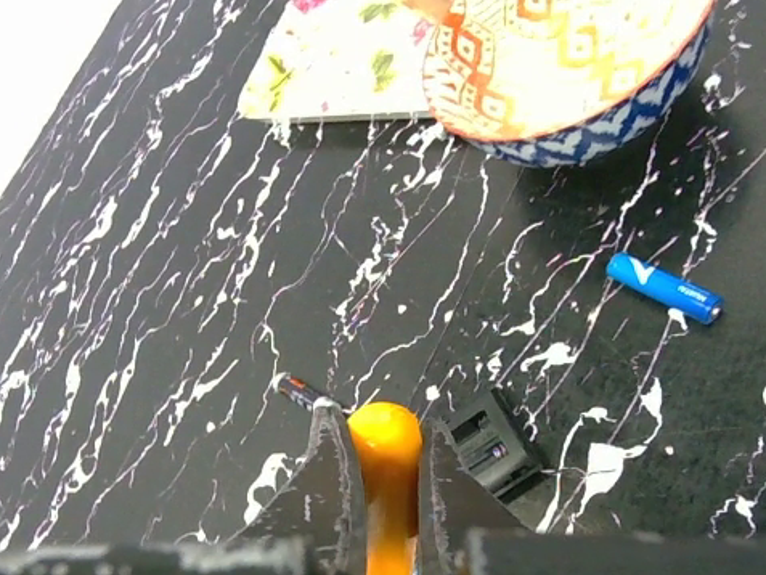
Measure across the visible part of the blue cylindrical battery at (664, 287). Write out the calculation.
Real span ≈ 4.4 cm
Edges: (610, 261), (720, 314)
Span in the image = √((720 − 610)² + (314 − 261)²) = 122 px
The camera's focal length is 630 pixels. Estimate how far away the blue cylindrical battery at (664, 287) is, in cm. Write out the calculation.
Distance from the camera = focal length × real span ÷ span in the image = 630 × 4.4 ÷ 122 = 22.7 cm
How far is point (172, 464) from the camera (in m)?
0.342
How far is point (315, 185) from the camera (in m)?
0.369
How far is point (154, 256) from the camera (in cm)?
43.5
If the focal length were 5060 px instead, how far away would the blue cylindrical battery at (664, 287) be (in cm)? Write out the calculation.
Distance from the camera = focal length × real span ÷ span in the image = 5060 × 4.4 ÷ 122 = 182.5 cm
